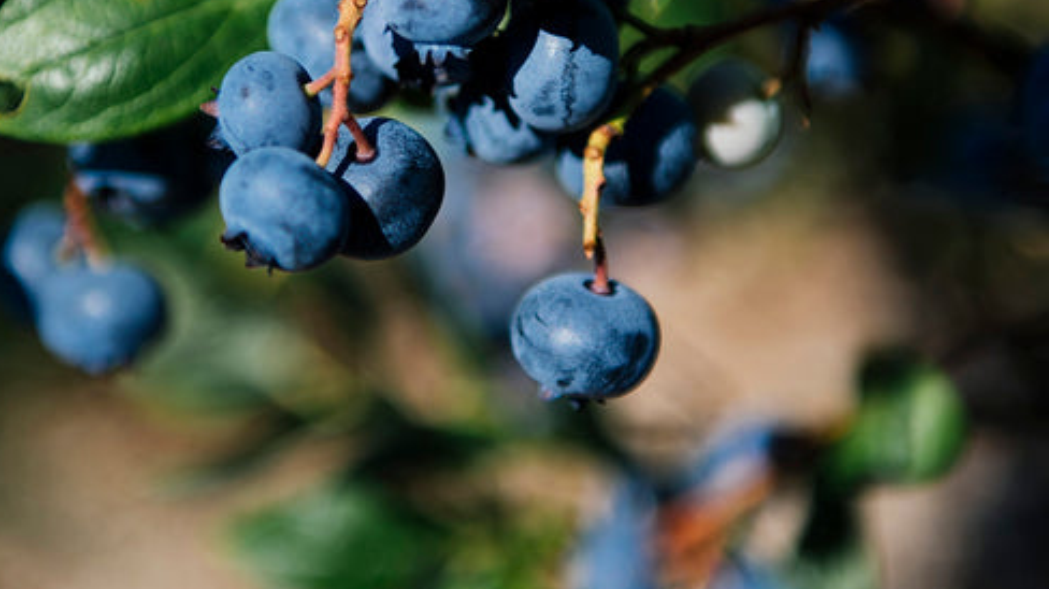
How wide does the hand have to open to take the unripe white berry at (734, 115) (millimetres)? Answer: It measures about 9 mm.
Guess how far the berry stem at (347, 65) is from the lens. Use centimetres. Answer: Close to 16.9 cm.
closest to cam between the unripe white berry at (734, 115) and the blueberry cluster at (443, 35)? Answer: The blueberry cluster is closer.
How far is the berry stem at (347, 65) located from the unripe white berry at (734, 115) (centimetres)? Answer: My estimate is 5.2 cm.
